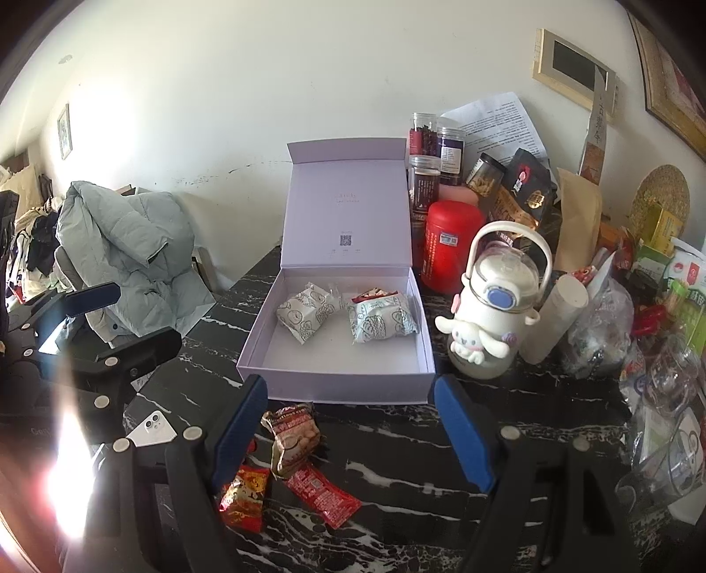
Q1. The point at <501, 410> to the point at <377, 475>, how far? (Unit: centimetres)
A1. 17.5 centimetres

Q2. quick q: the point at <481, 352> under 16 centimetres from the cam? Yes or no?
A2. no

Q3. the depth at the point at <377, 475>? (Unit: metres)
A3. 0.240 metres

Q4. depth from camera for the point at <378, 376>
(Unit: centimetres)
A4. 27.7 centimetres

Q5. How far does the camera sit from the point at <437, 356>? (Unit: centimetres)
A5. 36.6 centimetres

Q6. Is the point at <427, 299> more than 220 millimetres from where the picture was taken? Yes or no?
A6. yes

